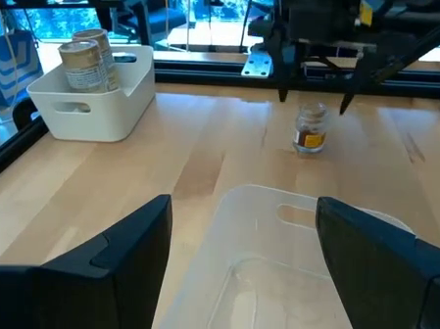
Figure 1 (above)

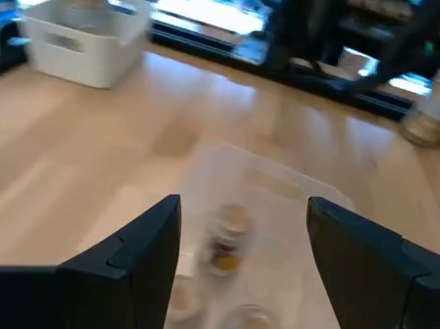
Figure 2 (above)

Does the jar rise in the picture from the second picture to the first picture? Yes
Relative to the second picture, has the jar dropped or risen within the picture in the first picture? Risen
